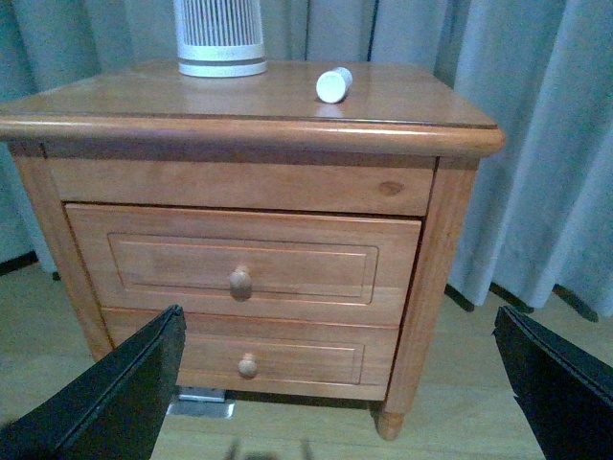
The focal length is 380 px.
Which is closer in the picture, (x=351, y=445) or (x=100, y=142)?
(x=100, y=142)

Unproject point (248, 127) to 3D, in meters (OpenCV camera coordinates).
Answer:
(-0.051, -0.094, 0.335)

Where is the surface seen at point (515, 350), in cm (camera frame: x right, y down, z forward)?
(5.1, 2.8, 9.2)

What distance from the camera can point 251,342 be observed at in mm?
500

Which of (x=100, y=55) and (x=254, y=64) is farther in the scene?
(x=100, y=55)

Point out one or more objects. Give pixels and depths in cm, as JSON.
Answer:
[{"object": "white ribbed canister", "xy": [219, 36], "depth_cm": 50.7}, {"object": "medicine bottle", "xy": [333, 84], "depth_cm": 38.0}, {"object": "nightstand", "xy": [287, 134], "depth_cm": 33.5}]

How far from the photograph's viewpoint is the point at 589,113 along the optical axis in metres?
0.658

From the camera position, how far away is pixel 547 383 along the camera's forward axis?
0.269ft

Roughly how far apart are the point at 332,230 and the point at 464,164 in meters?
0.141

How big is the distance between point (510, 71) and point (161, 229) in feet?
2.016

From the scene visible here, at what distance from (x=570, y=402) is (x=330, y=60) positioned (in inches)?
27.14

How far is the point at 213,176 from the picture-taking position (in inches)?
14.58

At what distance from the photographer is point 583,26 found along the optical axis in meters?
0.585

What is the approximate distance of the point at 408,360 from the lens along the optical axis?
1.631 ft

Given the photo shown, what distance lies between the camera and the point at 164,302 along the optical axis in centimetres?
46.9

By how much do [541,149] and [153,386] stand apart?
801 mm

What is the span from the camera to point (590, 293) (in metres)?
0.841

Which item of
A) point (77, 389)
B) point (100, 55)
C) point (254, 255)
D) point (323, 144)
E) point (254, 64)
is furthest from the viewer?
point (100, 55)
